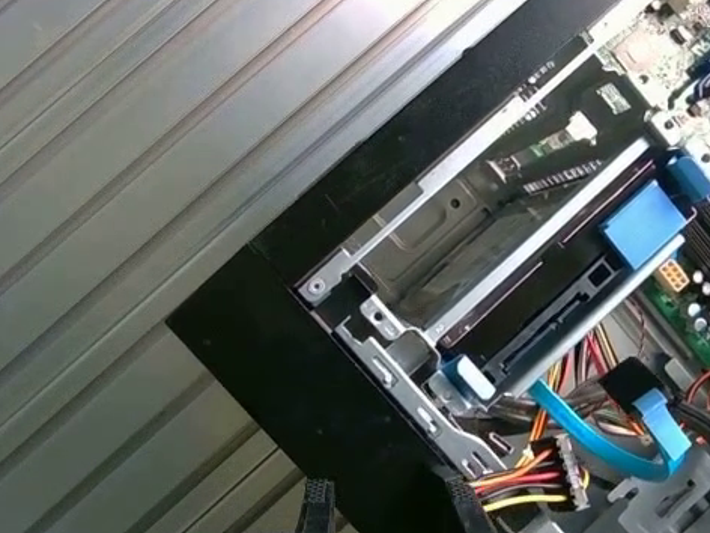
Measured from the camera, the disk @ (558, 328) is 21.3 cm away.
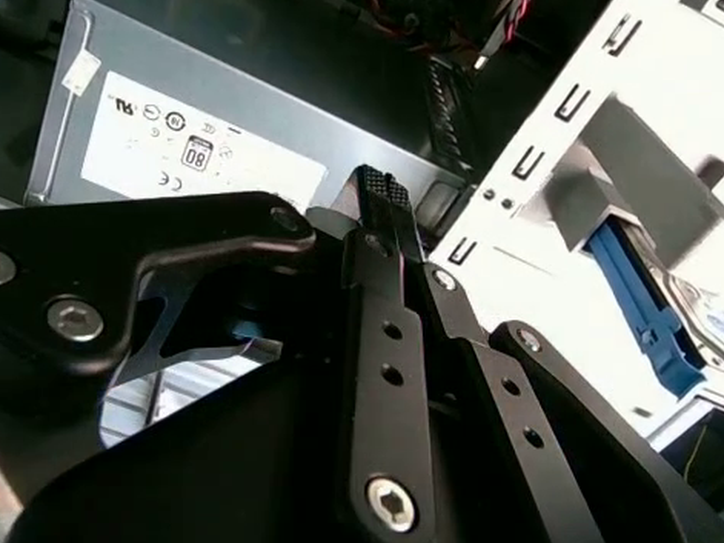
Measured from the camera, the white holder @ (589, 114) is 18.1 cm away.
